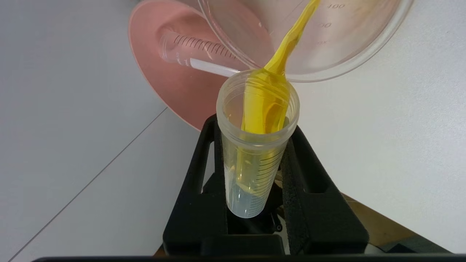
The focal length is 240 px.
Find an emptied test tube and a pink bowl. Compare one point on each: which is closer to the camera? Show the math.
Emptied test tube: pixel (196, 53), depth ≈ 22.4 cm
Pink bowl: pixel (186, 86), depth ≈ 28.1 cm
Comparison: 22.4 < 28.1
Closer: emptied test tube
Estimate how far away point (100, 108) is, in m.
0.308
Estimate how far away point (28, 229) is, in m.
0.293
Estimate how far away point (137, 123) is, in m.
0.384
